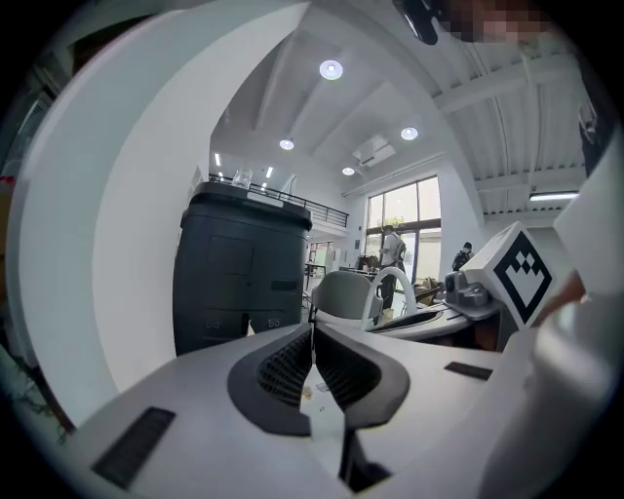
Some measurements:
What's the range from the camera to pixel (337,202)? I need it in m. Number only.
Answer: 6.72
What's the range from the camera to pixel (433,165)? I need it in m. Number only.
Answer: 3.55
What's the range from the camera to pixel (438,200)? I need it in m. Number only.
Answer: 3.75
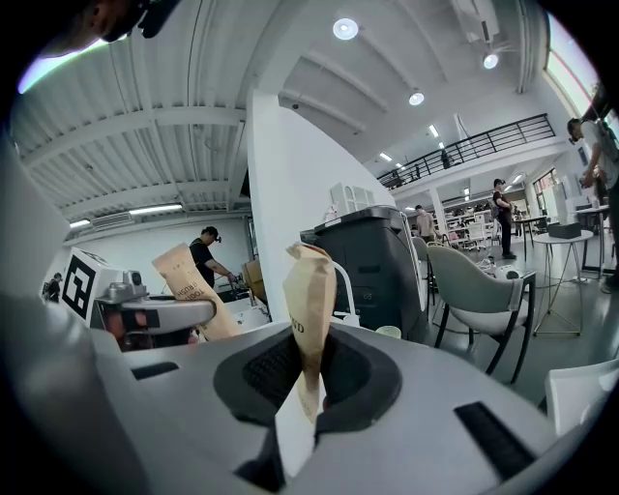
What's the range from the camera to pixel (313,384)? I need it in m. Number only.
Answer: 0.09
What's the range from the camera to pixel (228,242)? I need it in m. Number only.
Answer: 3.55
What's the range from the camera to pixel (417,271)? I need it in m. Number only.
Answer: 0.88
